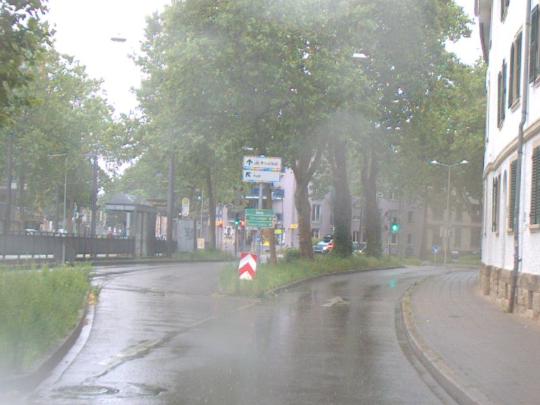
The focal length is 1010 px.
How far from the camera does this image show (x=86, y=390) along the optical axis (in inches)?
403

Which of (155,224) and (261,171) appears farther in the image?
(261,171)

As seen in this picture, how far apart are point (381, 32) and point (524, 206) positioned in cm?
2718

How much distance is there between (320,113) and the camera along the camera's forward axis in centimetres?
3872

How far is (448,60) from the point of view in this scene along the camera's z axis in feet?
198

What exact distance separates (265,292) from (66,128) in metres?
52.9

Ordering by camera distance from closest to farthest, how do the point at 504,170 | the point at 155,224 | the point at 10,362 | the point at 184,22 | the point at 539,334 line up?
the point at 10,362, the point at 539,334, the point at 504,170, the point at 155,224, the point at 184,22

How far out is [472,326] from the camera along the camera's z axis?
1839 centimetres

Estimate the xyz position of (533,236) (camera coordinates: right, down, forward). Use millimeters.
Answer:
(5570, 698, 21253)

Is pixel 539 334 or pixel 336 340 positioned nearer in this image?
pixel 539 334

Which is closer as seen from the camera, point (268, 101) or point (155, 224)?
point (155, 224)

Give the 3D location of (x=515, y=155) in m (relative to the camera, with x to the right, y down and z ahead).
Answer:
(6.04, -1.11, 24.82)

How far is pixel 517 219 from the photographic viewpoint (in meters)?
22.5

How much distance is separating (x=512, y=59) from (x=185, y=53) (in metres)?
15.1

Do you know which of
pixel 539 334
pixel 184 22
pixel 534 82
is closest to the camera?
pixel 539 334

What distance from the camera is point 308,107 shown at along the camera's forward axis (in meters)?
39.9

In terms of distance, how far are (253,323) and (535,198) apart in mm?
11525

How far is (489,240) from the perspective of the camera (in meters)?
30.9

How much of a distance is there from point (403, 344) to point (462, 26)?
40.5 m

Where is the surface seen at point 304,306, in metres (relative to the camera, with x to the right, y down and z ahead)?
(1.24, 3.52, 35.56)

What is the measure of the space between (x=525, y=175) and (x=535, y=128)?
1.92m

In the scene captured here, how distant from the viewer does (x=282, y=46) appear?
37.8 meters

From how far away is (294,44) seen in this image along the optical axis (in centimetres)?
4203
